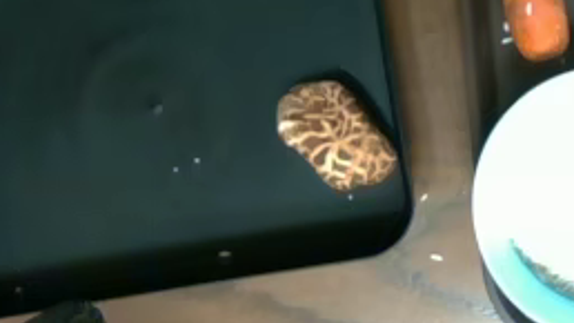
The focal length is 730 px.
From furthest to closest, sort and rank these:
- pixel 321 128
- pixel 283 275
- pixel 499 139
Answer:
pixel 283 275 → pixel 321 128 → pixel 499 139

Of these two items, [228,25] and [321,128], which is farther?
[228,25]

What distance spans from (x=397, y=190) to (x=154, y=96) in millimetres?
139

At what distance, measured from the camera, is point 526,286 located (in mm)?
321

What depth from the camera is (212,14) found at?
39.7cm

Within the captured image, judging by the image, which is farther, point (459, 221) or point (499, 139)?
point (459, 221)

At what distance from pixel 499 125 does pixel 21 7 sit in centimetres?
27.6

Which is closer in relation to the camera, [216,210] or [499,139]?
[499,139]

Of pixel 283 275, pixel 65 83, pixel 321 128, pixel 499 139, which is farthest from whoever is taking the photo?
pixel 65 83

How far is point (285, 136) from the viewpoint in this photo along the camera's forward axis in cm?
36.8

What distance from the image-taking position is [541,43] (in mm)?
323

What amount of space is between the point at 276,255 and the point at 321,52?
10.6cm

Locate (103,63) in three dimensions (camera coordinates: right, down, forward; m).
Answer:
(-0.096, -0.054, 0.415)

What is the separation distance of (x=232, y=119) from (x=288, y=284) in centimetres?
9.0

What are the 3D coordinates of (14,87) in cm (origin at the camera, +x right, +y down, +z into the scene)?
(-14.4, -4.2, 43.1)

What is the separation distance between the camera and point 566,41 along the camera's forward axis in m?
0.326

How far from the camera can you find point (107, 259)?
0.415 m

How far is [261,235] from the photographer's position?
0.389 metres

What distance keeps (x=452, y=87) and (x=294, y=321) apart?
14.3 centimetres

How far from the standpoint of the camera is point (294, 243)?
384mm

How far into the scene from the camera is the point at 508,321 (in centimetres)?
34.7

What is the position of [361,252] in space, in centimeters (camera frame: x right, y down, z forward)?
(3.8, 4.5, 36.9)

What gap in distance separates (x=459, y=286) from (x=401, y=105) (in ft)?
0.312
